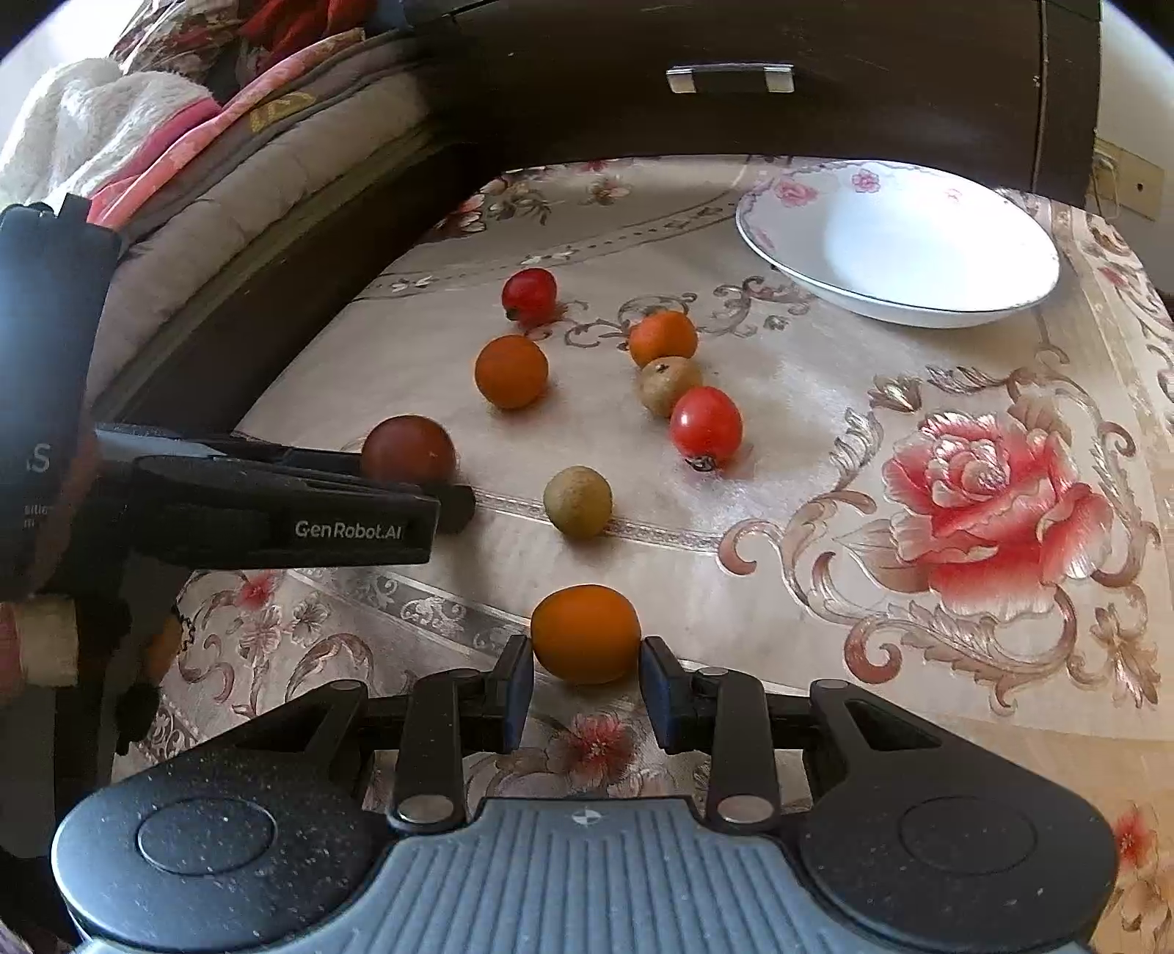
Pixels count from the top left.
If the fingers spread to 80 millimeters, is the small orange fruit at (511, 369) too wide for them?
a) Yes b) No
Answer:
b)
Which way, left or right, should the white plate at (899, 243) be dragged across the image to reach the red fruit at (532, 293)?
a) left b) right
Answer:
a)
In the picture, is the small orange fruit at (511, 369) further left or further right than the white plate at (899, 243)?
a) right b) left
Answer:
b)
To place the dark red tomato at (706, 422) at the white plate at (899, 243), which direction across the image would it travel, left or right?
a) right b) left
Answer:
a)
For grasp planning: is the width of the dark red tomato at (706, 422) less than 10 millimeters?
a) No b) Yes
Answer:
a)
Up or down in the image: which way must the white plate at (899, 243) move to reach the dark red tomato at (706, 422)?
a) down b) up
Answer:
a)
